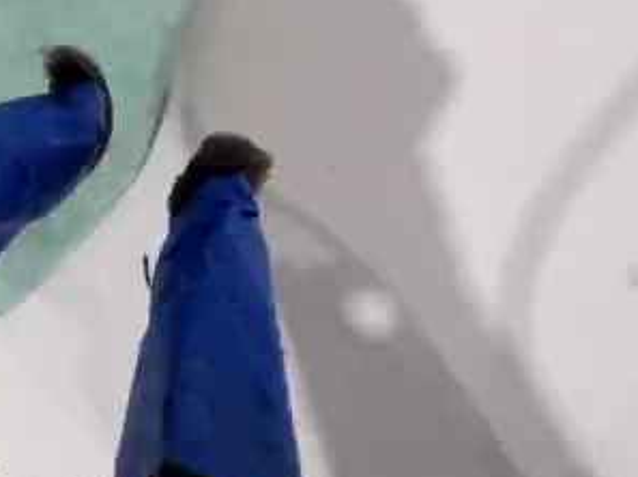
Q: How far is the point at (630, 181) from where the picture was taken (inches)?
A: 10.7 in
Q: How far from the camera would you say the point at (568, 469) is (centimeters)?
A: 29.5 cm
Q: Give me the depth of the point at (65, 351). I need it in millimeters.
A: 338 mm
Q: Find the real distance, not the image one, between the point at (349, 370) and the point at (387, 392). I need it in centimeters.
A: 1.2 cm
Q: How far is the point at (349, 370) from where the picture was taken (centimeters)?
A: 30.9 cm
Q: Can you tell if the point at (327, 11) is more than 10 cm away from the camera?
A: yes
